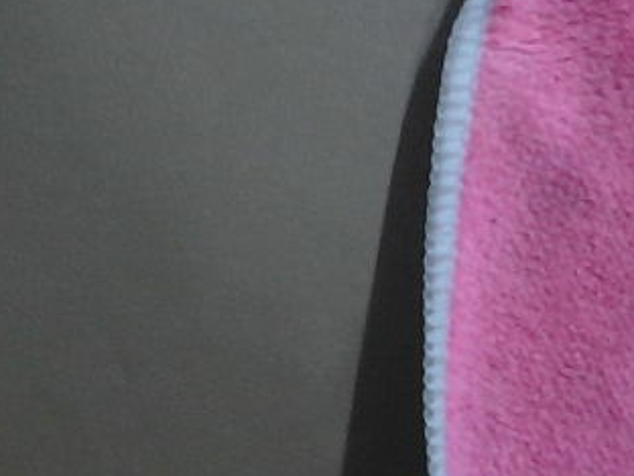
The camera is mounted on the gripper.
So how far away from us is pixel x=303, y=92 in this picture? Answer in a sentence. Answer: The z-distance from the camera to pixel x=303, y=92 is 17.4 centimetres.
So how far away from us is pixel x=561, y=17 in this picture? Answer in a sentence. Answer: The z-distance from the camera to pixel x=561, y=17 is 17.4 centimetres.
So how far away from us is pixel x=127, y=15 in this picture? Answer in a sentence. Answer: The z-distance from the camera to pixel x=127, y=15 is 17.3 centimetres.
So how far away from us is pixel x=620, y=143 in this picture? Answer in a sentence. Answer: The z-distance from the camera to pixel x=620, y=143 is 17.3 centimetres.
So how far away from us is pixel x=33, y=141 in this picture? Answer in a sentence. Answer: The z-distance from the camera to pixel x=33, y=141 is 17.1 centimetres.
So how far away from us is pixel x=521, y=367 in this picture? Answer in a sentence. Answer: The z-distance from the camera to pixel x=521, y=367 is 17.2 centimetres.
